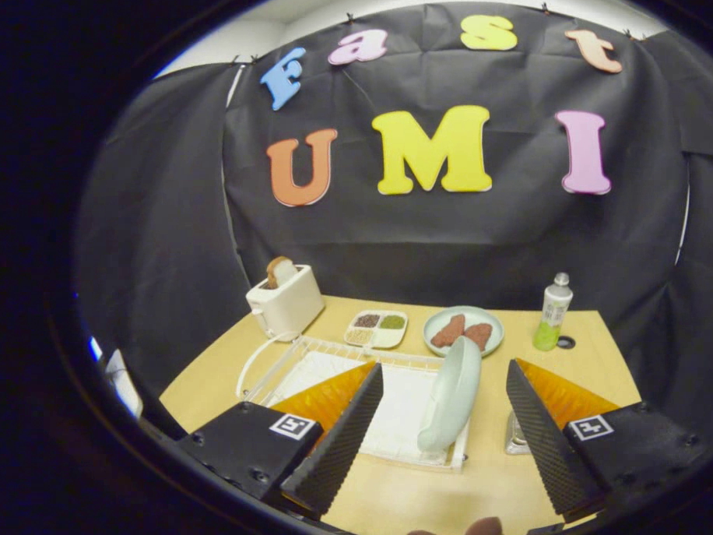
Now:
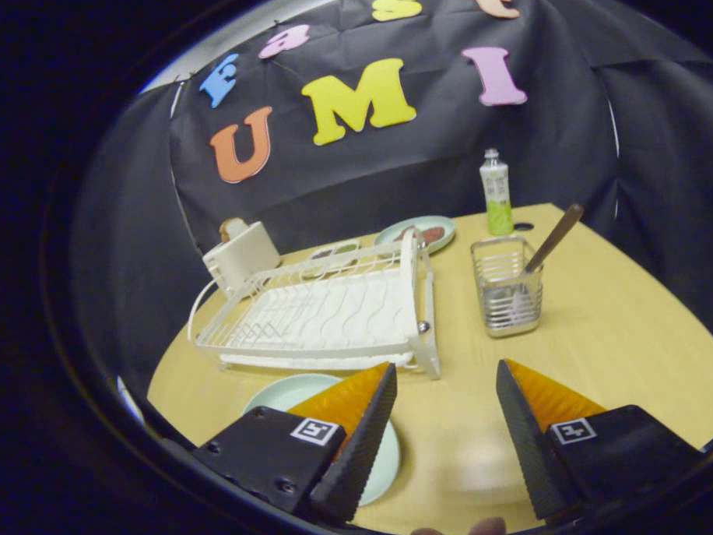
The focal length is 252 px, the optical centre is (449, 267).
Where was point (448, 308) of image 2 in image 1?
[480, 419]
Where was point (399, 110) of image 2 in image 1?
[474, 177]
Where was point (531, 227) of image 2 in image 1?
[572, 343]
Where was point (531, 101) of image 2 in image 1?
[613, 191]
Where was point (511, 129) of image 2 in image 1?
[584, 218]
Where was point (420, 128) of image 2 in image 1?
[492, 203]
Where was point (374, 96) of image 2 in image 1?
[451, 153]
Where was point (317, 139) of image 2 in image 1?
[382, 187]
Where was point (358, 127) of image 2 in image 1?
[427, 185]
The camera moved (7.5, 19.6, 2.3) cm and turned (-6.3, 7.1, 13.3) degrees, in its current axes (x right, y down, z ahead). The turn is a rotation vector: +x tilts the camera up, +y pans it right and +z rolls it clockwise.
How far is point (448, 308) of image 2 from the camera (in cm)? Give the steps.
Match in image 1: (480, 419)
Lens distortion: too large to triangulate
Estimated depth ≈ 37.1 cm
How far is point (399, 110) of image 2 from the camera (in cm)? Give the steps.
Match in image 1: (474, 177)
Lens distortion: too large to triangulate
Estimated depth ≈ 64.3 cm
